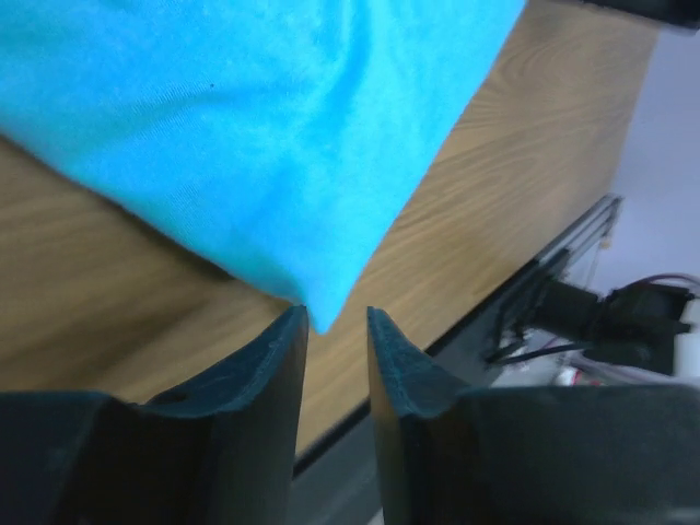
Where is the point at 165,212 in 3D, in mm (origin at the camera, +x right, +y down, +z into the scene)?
(-52, -16, 118)

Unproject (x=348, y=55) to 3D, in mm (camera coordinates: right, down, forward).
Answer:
(-2, -76, 151)

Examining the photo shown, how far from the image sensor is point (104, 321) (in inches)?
4.97

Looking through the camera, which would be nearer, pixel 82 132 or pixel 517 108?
pixel 82 132

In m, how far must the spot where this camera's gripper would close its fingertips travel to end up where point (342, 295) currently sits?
0.042

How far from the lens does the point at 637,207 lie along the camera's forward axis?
679 mm

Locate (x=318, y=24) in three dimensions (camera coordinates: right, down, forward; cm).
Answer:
(-1.1, -7.7, 13.5)

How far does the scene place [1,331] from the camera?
0.107 metres

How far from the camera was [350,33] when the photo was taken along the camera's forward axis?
0.485 ft

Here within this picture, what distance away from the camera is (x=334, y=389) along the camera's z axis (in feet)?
0.784

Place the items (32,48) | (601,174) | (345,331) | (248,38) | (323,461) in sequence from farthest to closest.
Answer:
(601,174) → (323,461) → (345,331) → (248,38) → (32,48)

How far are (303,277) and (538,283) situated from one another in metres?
0.375

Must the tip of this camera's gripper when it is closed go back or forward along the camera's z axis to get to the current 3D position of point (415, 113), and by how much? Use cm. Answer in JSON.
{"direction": "forward", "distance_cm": 4.1}

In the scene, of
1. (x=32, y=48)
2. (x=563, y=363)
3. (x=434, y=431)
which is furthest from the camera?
(x=563, y=363)

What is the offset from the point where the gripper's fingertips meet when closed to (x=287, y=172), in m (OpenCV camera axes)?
(-0.017, -0.049, -0.003)

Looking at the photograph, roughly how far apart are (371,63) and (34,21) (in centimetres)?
10.8

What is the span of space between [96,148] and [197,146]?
2.6 cm

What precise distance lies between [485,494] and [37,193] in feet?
0.385

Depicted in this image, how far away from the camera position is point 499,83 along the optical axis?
0.264 m

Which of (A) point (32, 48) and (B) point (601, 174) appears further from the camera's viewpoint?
(B) point (601, 174)

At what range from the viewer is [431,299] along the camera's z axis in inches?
11.62

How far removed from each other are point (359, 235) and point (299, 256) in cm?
3.7

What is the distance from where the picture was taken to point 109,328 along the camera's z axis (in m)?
0.128

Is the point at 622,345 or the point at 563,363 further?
the point at 563,363

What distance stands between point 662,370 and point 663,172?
38.1cm

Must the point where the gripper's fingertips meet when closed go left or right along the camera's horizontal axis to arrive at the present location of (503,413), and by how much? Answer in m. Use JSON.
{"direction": "right", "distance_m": 0.018}

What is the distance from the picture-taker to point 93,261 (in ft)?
0.387
